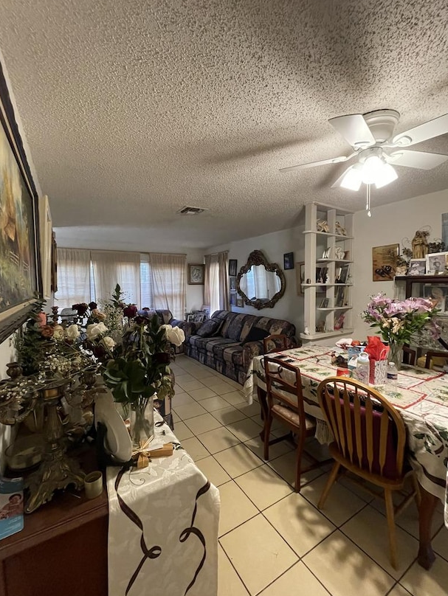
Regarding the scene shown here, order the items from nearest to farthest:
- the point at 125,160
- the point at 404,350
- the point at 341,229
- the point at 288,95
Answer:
the point at 288,95
the point at 125,160
the point at 404,350
the point at 341,229

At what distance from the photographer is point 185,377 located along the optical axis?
156 inches

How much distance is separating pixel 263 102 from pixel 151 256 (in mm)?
4674

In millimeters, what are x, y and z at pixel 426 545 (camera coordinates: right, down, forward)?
(1028, 1255, 1219)

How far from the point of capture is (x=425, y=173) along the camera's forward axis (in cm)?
212

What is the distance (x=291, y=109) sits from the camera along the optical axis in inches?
50.4

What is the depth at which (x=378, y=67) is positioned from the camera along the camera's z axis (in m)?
1.04

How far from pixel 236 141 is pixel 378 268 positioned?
95.7 inches

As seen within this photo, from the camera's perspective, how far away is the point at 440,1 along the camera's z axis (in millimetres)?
802

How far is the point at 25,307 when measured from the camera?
103 cm

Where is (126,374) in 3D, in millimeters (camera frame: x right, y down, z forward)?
(-330, 260, 821)

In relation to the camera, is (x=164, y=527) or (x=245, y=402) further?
(x=245, y=402)

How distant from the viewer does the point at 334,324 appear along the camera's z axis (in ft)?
10.8

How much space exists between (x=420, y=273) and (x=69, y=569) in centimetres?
330

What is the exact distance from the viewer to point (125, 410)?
0.96 meters

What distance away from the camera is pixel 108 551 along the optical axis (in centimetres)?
69

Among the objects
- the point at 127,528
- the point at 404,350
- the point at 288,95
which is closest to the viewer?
the point at 127,528

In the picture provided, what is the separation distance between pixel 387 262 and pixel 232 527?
305cm

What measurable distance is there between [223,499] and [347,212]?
3392mm

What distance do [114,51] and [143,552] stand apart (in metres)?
1.75

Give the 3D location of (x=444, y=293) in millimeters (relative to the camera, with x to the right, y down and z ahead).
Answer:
(2234, -45, 2500)

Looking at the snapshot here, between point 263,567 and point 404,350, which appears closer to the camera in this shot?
point 263,567

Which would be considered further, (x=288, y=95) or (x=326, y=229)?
(x=326, y=229)
